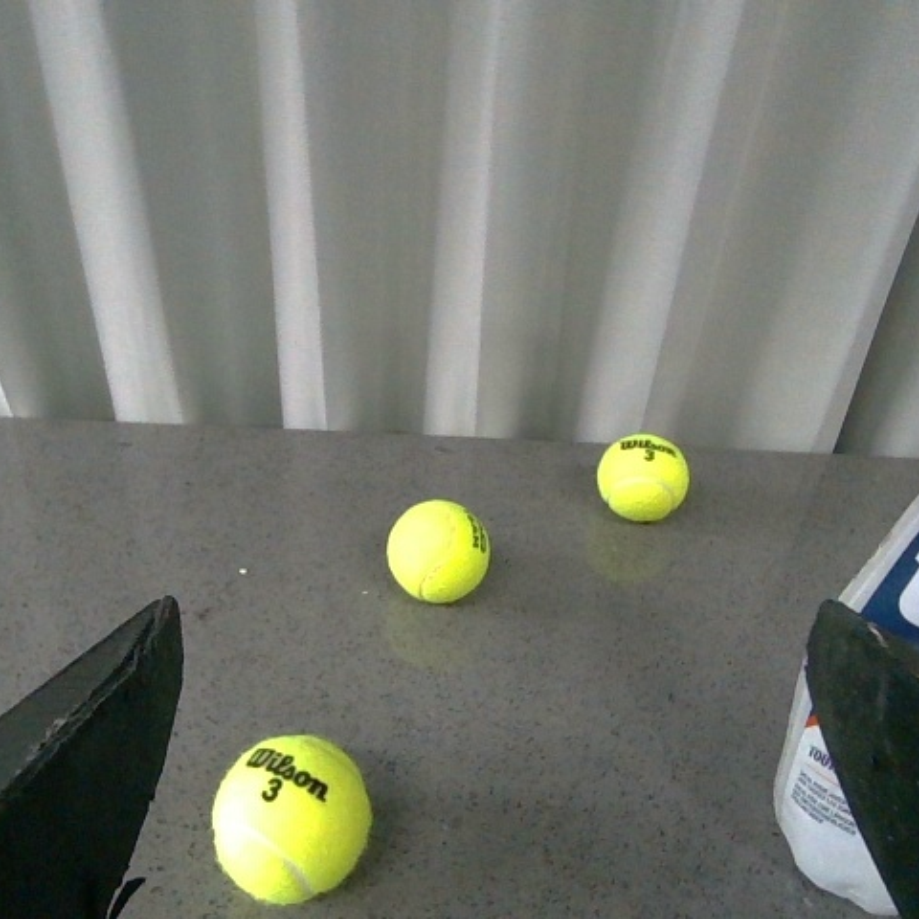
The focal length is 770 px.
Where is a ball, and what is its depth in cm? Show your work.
Pixel: (290, 812)
Opposite edges: (213, 819), (370, 819)
Span in the image = 370 - 213 = 157 px
Real span ≈ 6.5 cm
Depth = focal length * real span / span in the image = 770 * 6.5 / 157 = 31.9 cm
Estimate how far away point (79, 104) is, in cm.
54.8
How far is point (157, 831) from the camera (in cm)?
35.8
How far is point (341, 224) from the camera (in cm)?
60.4
